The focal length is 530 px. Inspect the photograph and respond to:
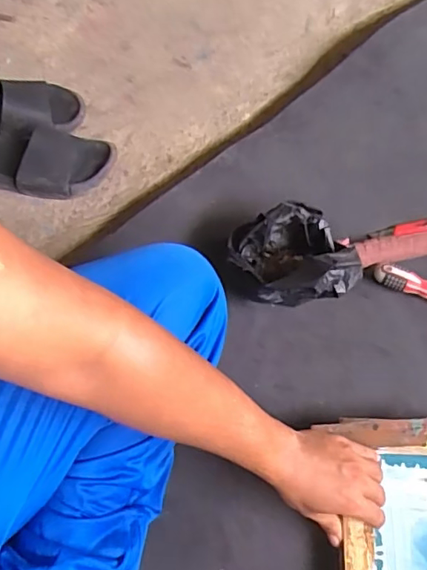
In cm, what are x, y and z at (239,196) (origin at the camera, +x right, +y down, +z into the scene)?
(4.4, -13.5, 82.5)

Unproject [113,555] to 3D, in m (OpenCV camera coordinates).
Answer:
(-0.102, 0.280, 0.543)

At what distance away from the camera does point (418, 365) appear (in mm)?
693

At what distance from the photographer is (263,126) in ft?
2.89

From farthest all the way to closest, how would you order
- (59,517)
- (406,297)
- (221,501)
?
(406,297) > (221,501) > (59,517)

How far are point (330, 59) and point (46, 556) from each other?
35.72 inches

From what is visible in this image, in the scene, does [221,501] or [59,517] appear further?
[221,501]

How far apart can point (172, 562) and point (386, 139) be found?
27.72 inches

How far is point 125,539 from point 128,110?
70.3cm

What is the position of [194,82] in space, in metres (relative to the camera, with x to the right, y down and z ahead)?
(-0.030, -0.365, 0.987)

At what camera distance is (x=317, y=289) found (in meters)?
0.66

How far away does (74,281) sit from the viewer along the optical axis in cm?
38.7

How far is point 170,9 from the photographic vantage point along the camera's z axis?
1067 millimetres

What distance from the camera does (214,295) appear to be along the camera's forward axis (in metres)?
0.62

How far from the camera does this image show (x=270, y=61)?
3.341 ft

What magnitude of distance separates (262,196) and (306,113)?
0.18m

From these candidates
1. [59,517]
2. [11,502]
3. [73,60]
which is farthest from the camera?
[73,60]

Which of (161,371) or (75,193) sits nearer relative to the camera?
(161,371)

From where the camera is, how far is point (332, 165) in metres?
0.85

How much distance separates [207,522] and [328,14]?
0.96 meters

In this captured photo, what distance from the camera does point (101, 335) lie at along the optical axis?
0.39 meters

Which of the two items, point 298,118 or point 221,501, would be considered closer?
point 221,501
